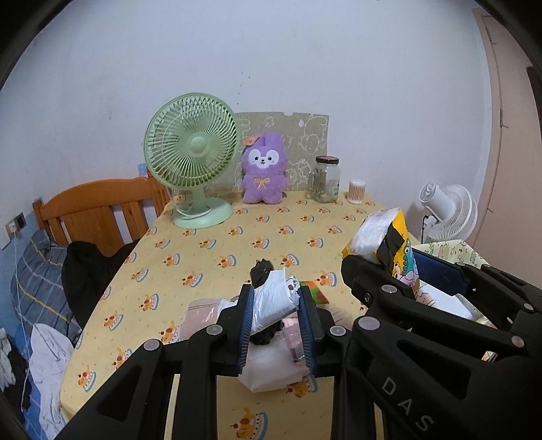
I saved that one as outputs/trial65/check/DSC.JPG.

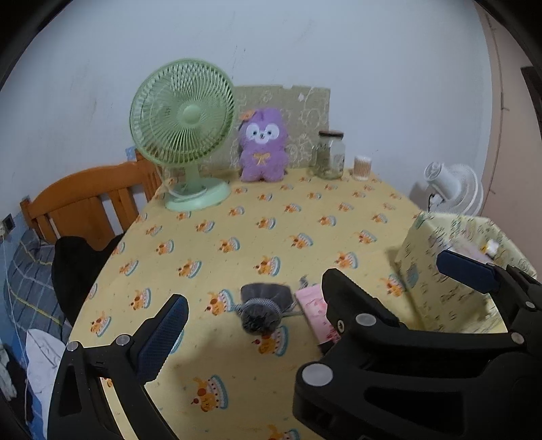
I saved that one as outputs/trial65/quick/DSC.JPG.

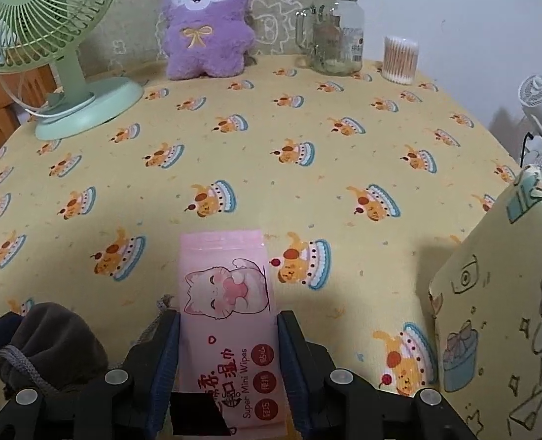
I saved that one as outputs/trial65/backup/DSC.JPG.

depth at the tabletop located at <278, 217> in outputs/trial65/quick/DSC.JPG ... 40.8 centimetres
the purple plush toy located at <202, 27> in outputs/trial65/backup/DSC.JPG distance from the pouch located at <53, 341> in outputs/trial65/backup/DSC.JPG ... 41.6 centimetres
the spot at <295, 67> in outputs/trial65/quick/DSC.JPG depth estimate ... 47.6 centimetres
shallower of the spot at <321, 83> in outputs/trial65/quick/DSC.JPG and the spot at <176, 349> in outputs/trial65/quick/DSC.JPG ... the spot at <176, 349> in outputs/trial65/quick/DSC.JPG
